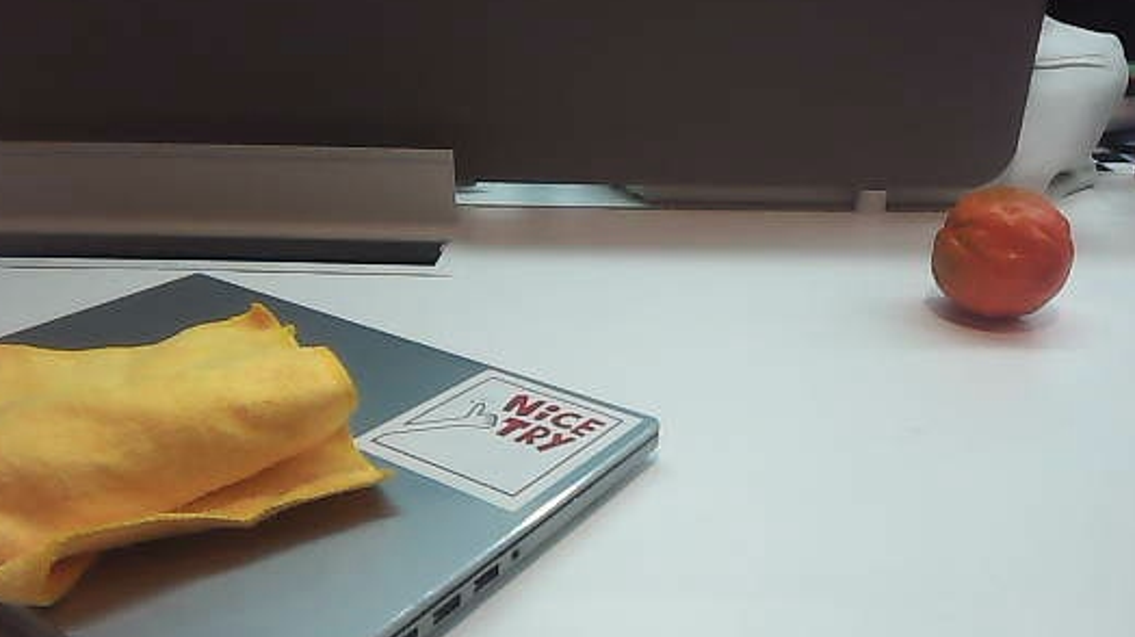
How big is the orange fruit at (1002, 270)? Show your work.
True size: about 7.4 cm
Edge pixels: (1002, 187), (1002, 317)
Size in pixels = 317 - 187 = 130 px
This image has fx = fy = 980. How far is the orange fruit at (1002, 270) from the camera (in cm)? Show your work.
Depth = focal length * true size / size in pixels = 980 * 7.4 / 130 = 55.8 cm
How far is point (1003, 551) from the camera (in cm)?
38.7
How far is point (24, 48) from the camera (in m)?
0.70
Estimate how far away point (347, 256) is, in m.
0.67
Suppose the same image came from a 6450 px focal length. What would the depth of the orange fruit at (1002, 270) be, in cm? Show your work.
Depth = focal length * true size / size in pixels = 6450 * 7.4 / 130 = 367.2 cm
